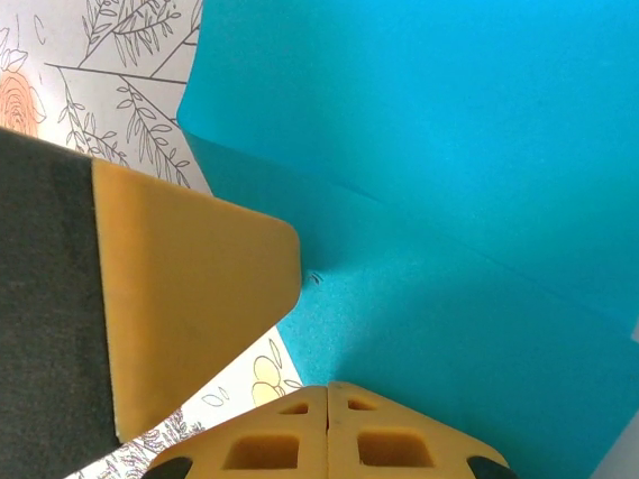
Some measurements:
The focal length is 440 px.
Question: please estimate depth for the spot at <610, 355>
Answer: 6.1 cm

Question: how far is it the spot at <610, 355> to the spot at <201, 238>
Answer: 6.0 cm

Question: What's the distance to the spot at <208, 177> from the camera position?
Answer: 11.0 cm

